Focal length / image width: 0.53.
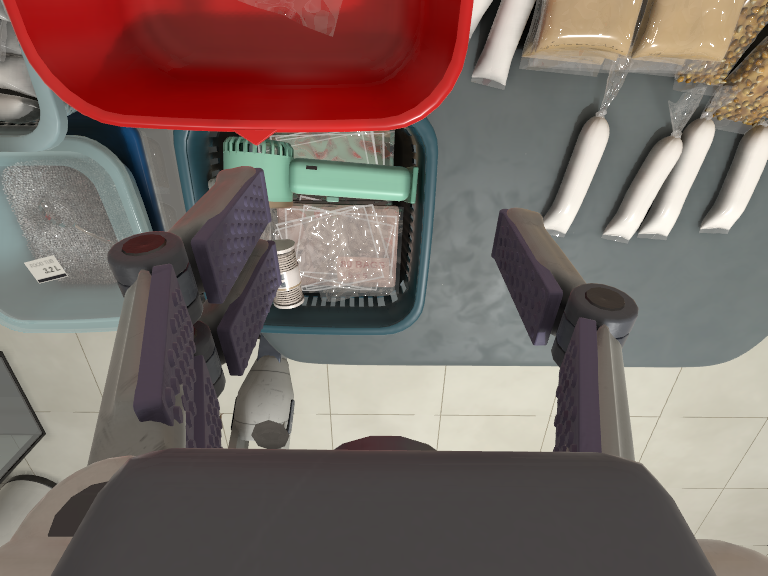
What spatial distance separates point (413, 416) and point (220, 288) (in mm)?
1507

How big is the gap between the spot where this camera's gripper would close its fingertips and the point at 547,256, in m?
0.049

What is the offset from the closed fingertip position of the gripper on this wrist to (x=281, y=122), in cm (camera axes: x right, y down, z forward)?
(-4.8, -6.6, 6.2)

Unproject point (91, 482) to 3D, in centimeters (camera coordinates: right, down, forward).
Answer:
(-3.2, 2.2, 4.6)

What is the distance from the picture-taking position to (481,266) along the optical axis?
0.501 meters

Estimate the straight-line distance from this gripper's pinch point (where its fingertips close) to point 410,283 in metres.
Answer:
0.294

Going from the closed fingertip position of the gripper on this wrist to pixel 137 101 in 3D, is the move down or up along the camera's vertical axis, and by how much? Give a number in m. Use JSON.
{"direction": "up", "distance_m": 0.081}

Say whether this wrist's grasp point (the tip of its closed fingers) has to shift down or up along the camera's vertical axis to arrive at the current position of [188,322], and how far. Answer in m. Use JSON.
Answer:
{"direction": "down", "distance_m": 0.019}

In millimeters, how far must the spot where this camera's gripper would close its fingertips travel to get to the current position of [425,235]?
248

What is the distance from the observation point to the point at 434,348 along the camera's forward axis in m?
0.559

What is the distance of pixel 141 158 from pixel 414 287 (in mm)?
408

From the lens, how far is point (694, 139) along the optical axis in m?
0.412

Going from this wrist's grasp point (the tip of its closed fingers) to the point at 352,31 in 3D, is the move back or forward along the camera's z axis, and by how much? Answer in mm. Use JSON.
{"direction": "forward", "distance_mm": 102}

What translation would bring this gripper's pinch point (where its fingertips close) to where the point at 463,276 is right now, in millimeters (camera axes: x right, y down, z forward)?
(97, -3, 375)

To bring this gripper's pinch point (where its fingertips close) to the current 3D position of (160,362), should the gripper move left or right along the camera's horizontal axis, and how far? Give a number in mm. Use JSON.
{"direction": "left", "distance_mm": 34}

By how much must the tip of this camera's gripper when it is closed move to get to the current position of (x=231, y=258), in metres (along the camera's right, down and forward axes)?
(-0.039, 0.004, -0.026)

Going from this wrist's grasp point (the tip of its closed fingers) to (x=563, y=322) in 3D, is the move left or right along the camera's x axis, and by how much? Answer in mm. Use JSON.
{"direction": "right", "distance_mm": 44}

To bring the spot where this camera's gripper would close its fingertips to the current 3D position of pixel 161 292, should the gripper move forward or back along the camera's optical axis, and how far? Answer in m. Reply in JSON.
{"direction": "back", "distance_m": 0.056}

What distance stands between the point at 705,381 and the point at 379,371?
113.9cm

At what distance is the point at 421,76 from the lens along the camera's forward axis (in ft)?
0.671
